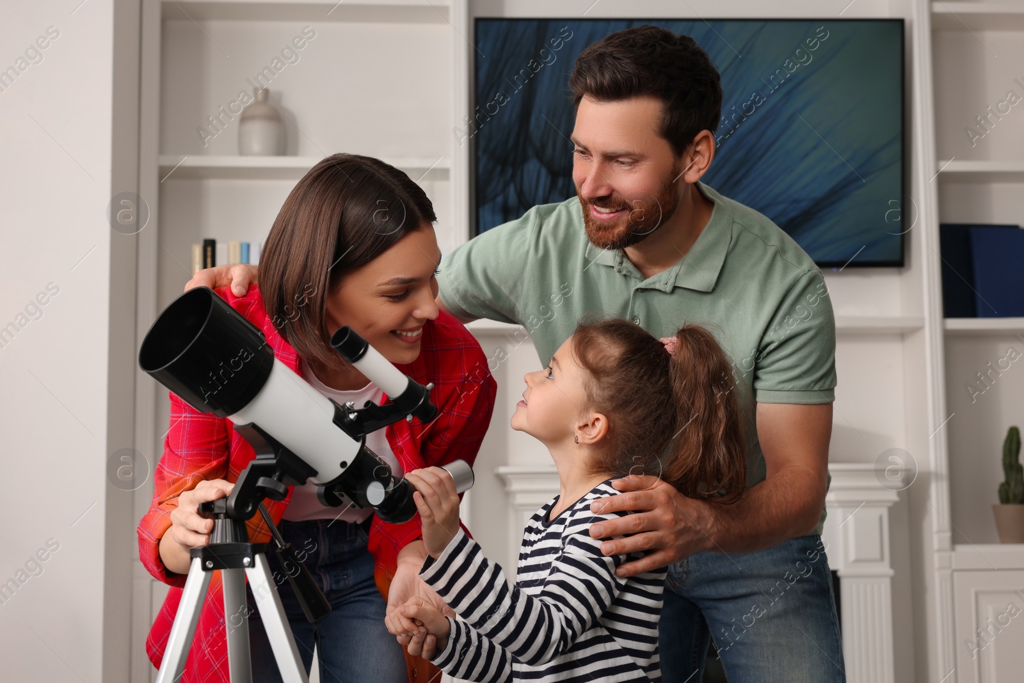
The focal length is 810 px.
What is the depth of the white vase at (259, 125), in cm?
264.8
